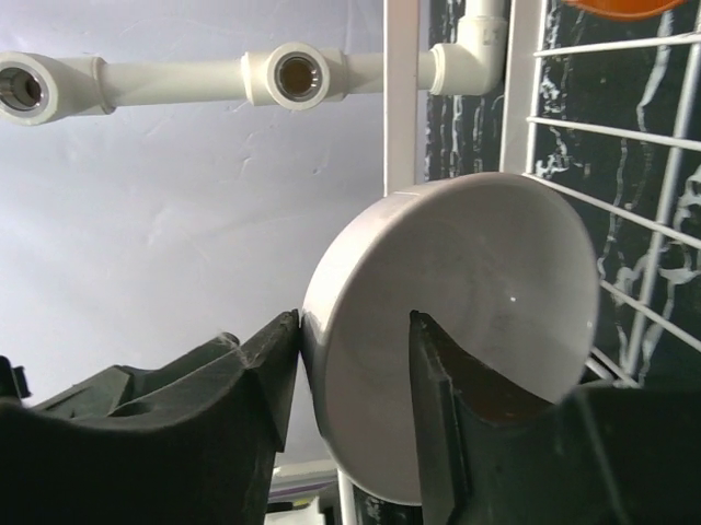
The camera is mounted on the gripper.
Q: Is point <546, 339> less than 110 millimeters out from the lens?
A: no
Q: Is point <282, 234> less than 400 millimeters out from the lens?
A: no
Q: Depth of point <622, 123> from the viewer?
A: Point <622, 123> has a depth from the camera of 210 millimeters.
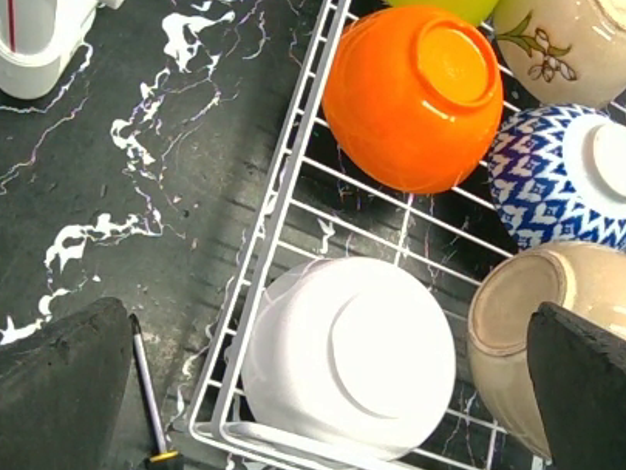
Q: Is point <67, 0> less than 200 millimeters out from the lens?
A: no
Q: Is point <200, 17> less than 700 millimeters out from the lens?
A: yes
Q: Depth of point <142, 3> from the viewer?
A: Point <142, 3> has a depth from the camera of 409 millimeters.
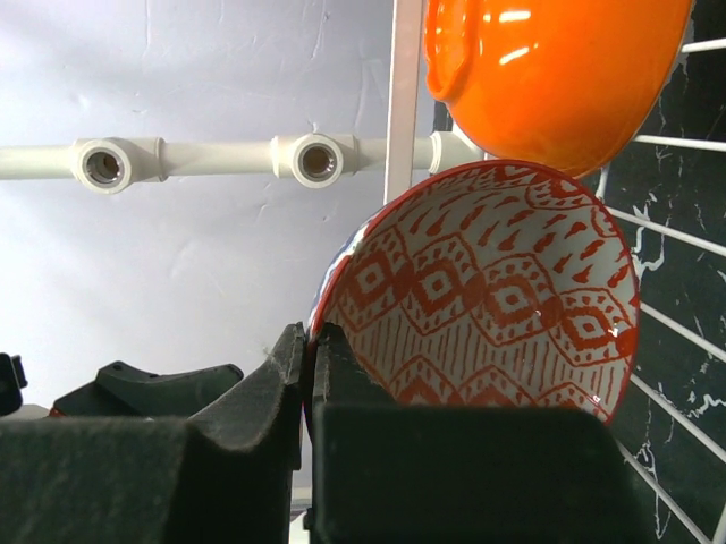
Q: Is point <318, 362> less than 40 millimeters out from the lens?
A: no
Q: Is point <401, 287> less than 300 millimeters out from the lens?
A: yes
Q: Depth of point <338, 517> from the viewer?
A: Point <338, 517> has a depth from the camera of 29 millimeters.
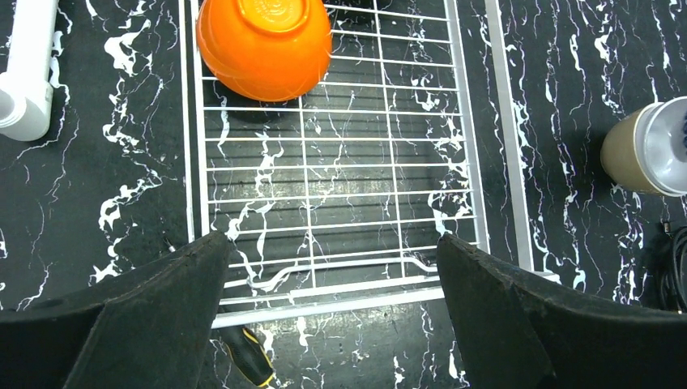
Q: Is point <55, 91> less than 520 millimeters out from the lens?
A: yes
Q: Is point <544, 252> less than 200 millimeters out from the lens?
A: no
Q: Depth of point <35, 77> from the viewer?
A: Point <35, 77> has a depth from the camera of 275 millimeters.
